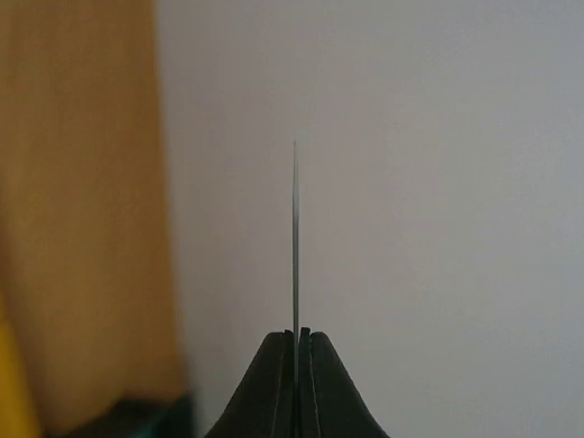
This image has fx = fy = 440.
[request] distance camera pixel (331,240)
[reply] Close to 47.5 centimeters.
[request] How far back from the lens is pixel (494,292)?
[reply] It's 40.2 centimeters away.
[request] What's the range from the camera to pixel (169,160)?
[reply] The depth is 56.5 centimeters.
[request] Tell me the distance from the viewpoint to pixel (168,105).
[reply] The depth is 56.7 centimeters.
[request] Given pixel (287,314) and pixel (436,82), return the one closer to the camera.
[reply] Pixel (436,82).
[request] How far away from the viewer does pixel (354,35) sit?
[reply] About 45.8 centimeters from the camera.
